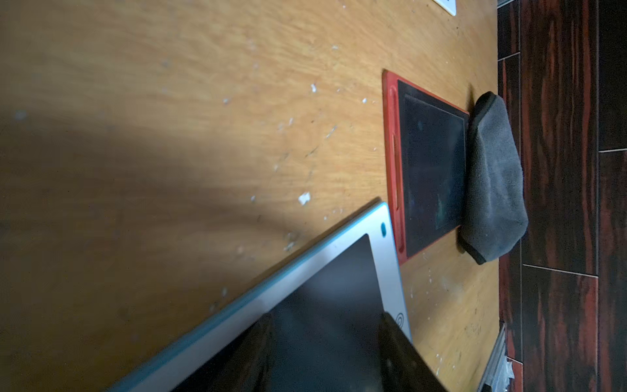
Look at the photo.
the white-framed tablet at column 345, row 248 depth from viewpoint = 12.9 cm.
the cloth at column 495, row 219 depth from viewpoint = 28.9 cm.
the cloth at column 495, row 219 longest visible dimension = 20.7 cm.
